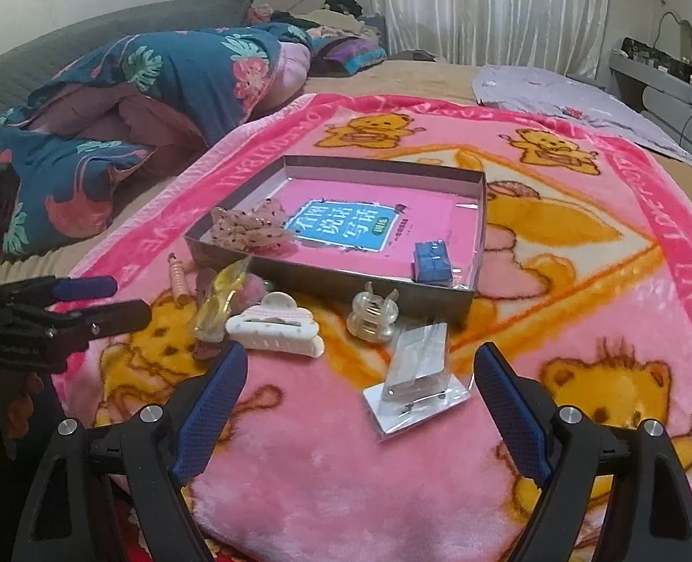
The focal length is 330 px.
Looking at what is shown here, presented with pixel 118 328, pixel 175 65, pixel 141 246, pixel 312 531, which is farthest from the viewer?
pixel 175 65

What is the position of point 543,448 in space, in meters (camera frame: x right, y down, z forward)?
(0.049, 0.044, 0.064)

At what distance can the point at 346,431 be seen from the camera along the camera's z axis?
202 millimetres

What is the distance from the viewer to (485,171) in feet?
1.499

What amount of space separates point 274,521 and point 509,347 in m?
0.217

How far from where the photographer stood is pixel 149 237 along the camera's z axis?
0.413 meters

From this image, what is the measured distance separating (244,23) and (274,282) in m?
2.101

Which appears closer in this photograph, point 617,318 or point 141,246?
point 617,318

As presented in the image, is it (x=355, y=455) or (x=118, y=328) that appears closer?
(x=118, y=328)

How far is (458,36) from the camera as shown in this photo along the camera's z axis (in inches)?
77.17

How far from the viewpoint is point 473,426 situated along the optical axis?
0.192 metres

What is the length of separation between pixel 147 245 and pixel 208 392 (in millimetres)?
398

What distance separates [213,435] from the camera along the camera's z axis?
8.7cm

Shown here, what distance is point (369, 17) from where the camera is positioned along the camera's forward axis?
78.80 inches

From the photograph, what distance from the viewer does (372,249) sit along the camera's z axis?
338mm

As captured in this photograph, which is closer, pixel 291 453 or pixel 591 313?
pixel 291 453

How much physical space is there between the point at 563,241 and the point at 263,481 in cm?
38.0

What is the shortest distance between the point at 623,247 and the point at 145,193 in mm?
818

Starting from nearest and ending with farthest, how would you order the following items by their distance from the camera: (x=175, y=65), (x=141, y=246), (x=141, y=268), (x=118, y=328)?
(x=118, y=328), (x=141, y=268), (x=141, y=246), (x=175, y=65)

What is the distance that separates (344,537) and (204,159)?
2.048ft

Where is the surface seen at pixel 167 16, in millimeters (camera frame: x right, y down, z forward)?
(-954, -1337, 1085)

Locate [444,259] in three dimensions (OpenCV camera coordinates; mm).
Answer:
(85, -18, 276)

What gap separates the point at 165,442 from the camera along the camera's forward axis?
2.71 inches
